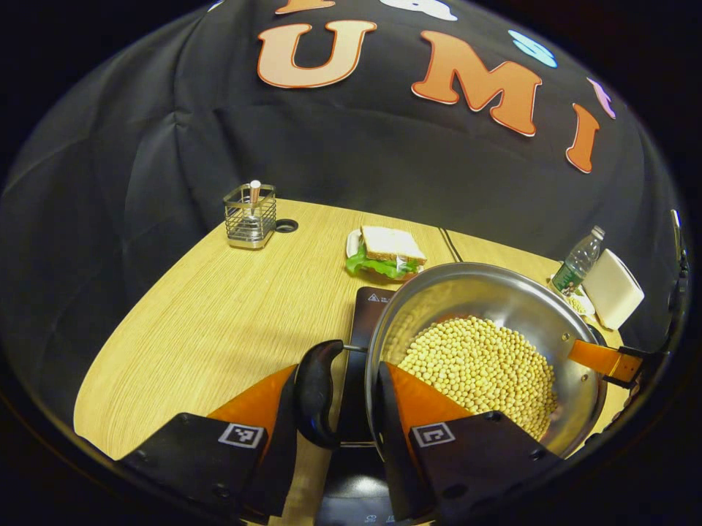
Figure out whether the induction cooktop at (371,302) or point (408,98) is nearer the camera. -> induction cooktop at (371,302)
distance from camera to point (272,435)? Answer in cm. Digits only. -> 6.4
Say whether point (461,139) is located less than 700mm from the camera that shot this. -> Yep
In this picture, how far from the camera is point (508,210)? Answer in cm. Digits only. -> 53.2
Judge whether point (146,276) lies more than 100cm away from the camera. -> Nope
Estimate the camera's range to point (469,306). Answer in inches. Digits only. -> 9.4
